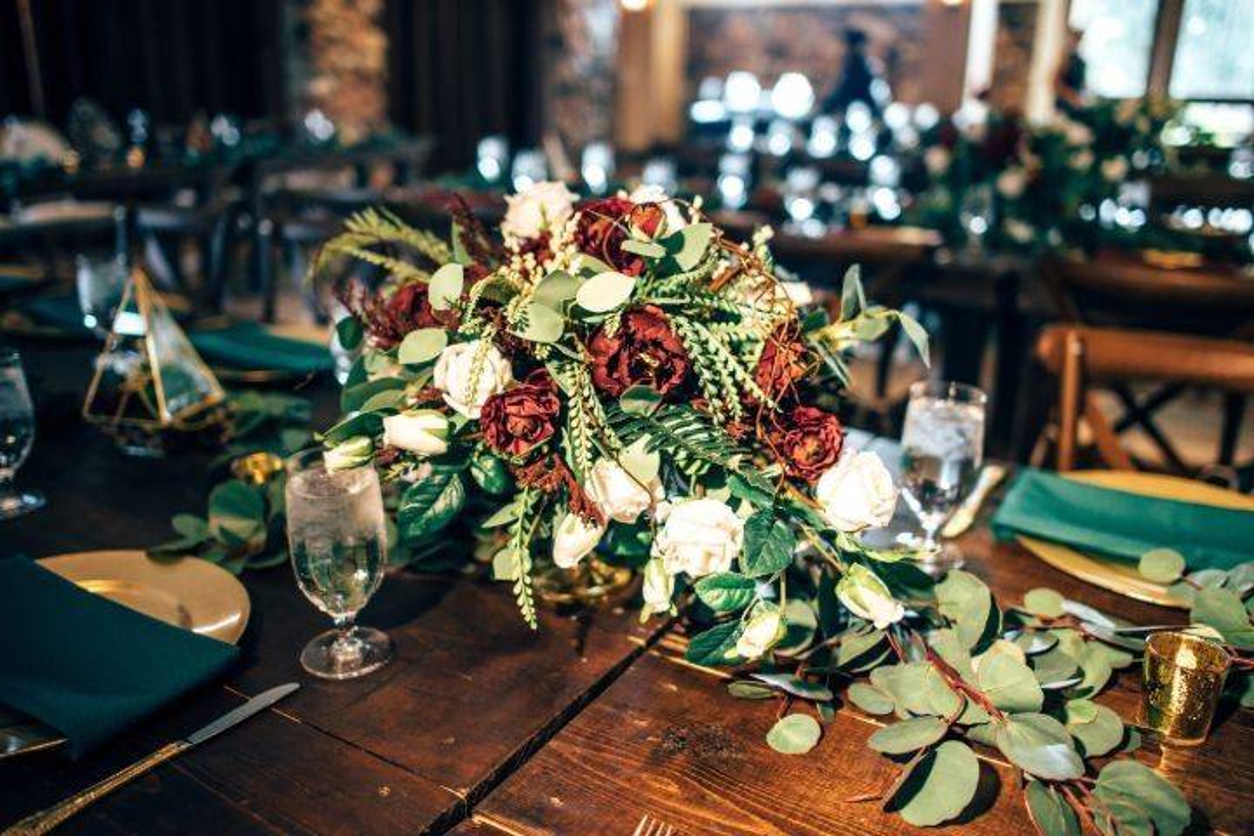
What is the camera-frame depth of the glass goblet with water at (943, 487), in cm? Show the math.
Edges: (948, 381), (931, 571)
Actual size across the view ≈ 20.4 cm
Size in pixels = √((948 - 931)² + (571 - 381)²) = 191 px
Focal length ≈ 960 px
Distance from the camera = focal length · actual size / size in pixels = 960 · 20.4 / 191 = 102.5 cm
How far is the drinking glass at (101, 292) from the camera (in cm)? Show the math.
Edges: (104, 259), (100, 337)
Actual size across the view ≈ 14.0 cm
Size in pixels = √((104 - 100)² + (337 - 259)²) = 78 px
Distance from the camera = focal length · actual size / size in pixels = 960 · 14.0 / 78 = 172.3 cm
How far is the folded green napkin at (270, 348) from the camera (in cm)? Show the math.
Edges: (192, 342), (330, 353)
Actual size across the view ≈ 23.7 cm
Size in pixels = √((330 - 192)² + (353 - 342)²) = 138 px
Distance from the camera = focal length · actual size / size in pixels = 960 · 23.7 / 138 = 164.9 cm
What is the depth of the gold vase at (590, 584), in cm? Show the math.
Edges: (533, 582), (633, 580)
Actual size across the view ≈ 9.9 cm
Size in pixels = √((633 - 533)² + (582 - 580)²) = 100 px
Distance from the camera = focal length · actual size / size in pixels = 960 · 9.9 / 100 = 95.0 cm
